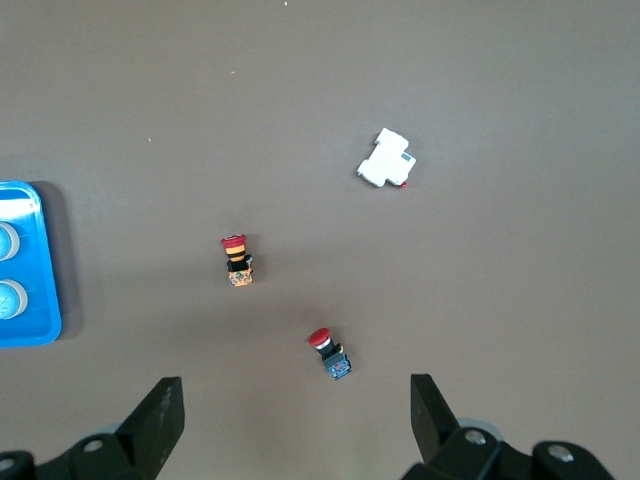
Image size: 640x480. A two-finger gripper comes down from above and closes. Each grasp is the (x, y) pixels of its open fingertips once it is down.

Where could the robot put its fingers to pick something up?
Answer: [[372, 134], [399, 187]]

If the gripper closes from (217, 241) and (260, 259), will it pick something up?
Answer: Yes

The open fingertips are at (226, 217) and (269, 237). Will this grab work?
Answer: No

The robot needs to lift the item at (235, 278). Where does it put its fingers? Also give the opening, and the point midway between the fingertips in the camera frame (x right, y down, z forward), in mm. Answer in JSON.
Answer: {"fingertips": [[223, 262], [258, 255]], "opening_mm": 57, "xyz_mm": [-129, 28, 616]}

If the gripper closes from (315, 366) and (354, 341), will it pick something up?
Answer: Yes

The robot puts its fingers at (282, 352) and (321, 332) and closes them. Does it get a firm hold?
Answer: No

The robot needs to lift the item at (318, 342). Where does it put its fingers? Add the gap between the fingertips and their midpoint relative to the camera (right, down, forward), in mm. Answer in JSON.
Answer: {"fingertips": [[316, 359], [346, 340]], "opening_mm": 58, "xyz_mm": [15, 177, 631]}

